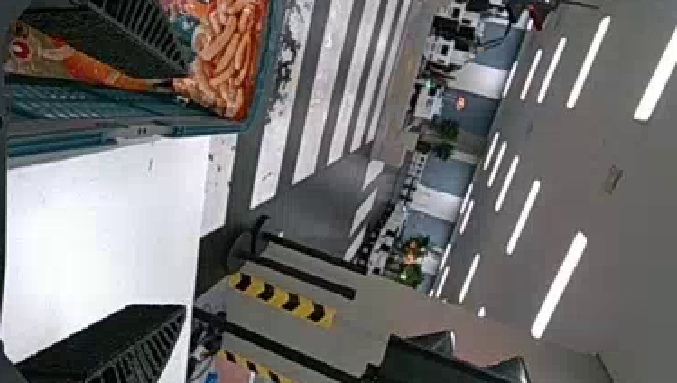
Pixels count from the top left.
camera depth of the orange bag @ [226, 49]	0.383 metres
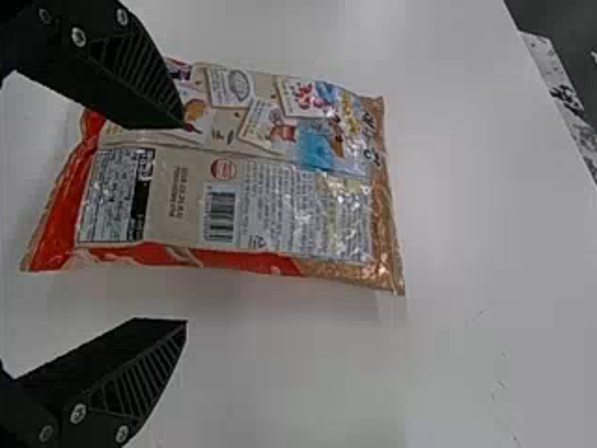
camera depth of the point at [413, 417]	0.258 metres
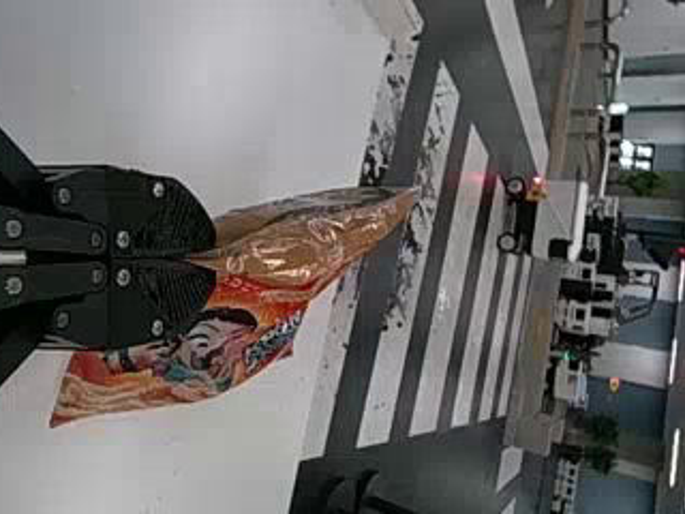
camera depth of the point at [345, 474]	2.344 metres
